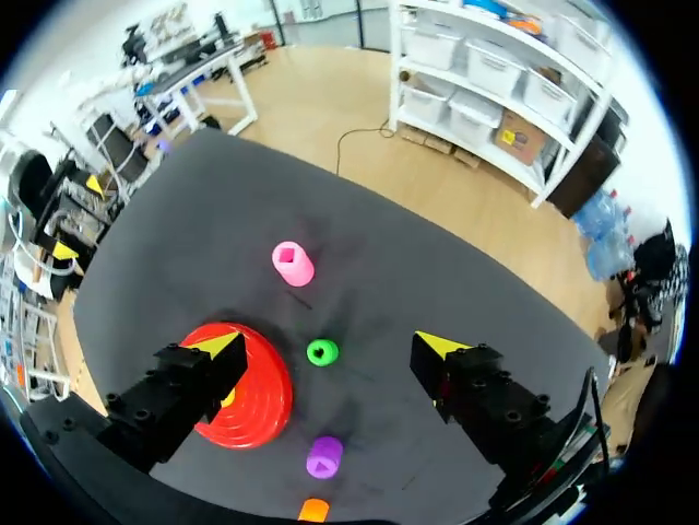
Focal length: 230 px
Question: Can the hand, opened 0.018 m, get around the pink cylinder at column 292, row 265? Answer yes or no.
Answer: No.

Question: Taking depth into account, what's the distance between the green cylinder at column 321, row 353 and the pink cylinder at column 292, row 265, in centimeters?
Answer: 9.6 cm.

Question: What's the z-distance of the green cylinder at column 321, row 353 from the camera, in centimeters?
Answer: 21.3 cm.

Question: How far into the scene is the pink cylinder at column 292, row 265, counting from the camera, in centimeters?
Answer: 24.1 cm.

